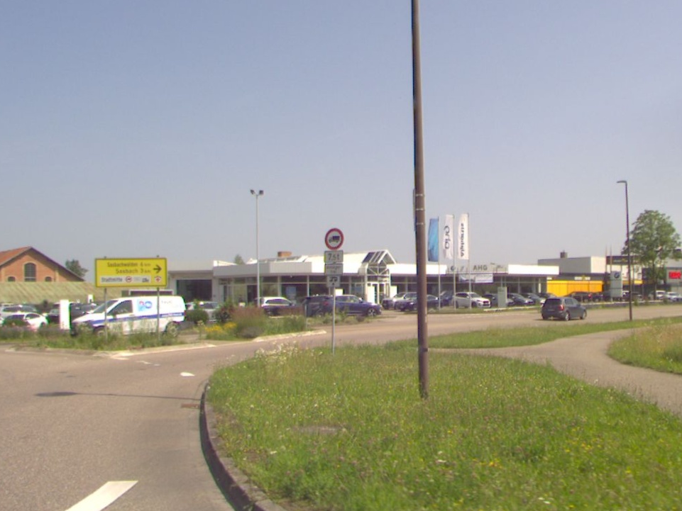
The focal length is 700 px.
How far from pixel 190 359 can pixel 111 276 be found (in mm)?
6958

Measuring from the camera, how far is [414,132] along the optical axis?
10.1 metres

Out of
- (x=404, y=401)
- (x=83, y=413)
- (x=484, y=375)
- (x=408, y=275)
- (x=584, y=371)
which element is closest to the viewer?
(x=404, y=401)

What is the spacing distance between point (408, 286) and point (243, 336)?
168 ft

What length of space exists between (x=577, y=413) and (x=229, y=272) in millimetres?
67684

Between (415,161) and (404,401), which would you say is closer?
(404,401)

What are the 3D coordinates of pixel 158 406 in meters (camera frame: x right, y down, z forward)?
(-2.63, 2.12, 10.32)

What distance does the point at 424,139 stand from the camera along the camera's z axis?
10.2m

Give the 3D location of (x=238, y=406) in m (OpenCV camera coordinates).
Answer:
(-1.30, 1.88, 9.05)

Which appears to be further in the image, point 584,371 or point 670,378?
point 584,371

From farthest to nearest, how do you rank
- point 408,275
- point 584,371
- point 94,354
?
point 408,275
point 94,354
point 584,371

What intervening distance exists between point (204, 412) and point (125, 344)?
47.0ft

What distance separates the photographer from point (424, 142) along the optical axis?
1022 cm

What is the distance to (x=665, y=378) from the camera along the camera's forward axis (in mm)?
12936

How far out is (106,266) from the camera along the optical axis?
24782 mm

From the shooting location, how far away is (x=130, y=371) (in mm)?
15945

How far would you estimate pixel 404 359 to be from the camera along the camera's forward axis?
16.4m

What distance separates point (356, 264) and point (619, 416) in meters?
63.8

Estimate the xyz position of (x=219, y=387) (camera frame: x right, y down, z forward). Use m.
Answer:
(-1.80, 1.91, 10.53)

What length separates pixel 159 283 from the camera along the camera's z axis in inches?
982

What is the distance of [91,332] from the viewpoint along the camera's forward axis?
1055 inches

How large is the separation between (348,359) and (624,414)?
8.71 meters

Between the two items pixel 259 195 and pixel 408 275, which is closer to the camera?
pixel 259 195
